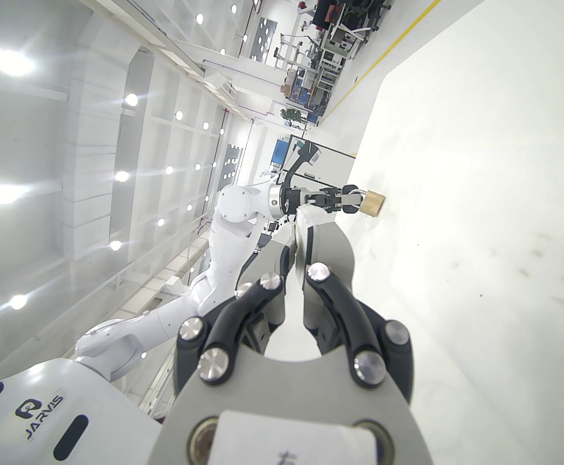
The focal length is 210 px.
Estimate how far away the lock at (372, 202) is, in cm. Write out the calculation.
True size ≈ 4.4 cm
Edges: (367, 214), (377, 193)
Size in the image = sqrt((377 - 367)^2 + (214 - 193)^2) = 23 px
Distance = focal length * true size / size in the image = 210 * 4.4 / 23 = 40.2 cm
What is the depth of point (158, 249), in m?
5.38
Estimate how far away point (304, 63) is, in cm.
578.1
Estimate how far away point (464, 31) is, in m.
0.28
